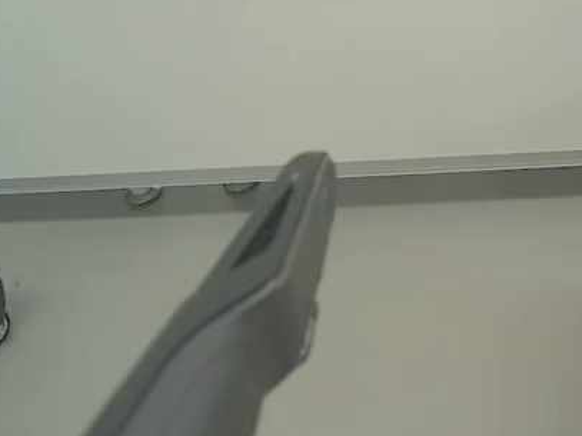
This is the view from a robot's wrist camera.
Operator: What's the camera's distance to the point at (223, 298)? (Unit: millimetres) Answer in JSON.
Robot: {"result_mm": 88}
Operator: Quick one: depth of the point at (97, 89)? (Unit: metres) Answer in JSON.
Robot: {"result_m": 0.678}
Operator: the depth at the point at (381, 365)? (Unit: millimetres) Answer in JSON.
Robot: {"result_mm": 610}
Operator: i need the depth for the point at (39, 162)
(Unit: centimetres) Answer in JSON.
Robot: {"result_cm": 75.9}
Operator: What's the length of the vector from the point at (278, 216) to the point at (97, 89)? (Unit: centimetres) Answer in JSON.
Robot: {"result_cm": 61.4}
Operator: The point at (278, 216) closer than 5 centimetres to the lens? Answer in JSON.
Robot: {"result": false}
